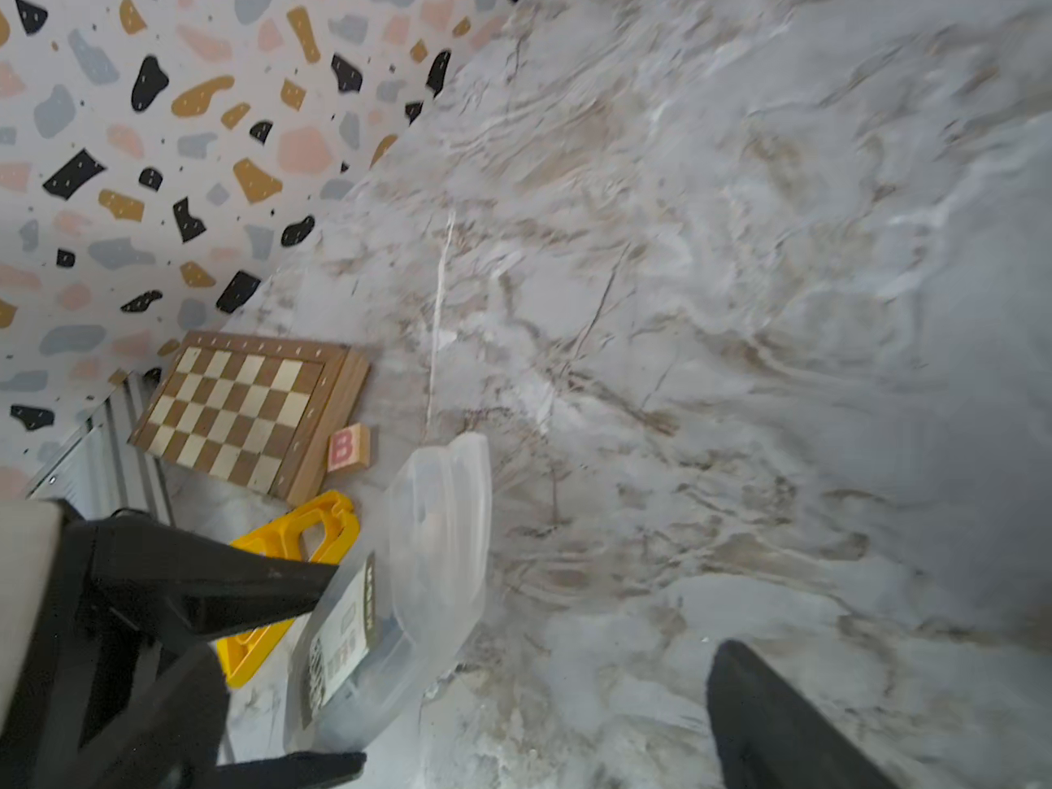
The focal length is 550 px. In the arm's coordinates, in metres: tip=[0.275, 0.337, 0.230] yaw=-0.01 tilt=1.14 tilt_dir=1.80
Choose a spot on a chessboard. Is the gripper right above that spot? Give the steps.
Chessboard: at (249, 406)
Going straight down, the gripper lands at: (685, 739)
Error right in the image ≈ -0.301 m
Error up in the image ≈ 0.221 m
Image right, in the arm's axes = (cos(yaw), sin(yaw)) = (cos(-0.01), sin(-0.01)) = (1.000, -0.010)
Image up, in the arm's axes = (-sin(yaw), cos(yaw)) = (0.010, 1.000)
Move = error right × image right + error up × image up = -0.301 × (1.000, -0.010) + 0.221 × (0.010, 1.000) = (-0.299, 0.224) m
Target = tip + move = (0.275, 0.337) + (-0.299, 0.224) = (-0.024, 0.561) m
Length of the move = √((-0.299)² + 0.224²) = 0.374 m
Lined up (within 0.02 m)? 0.374 ≥ 0.02, so no
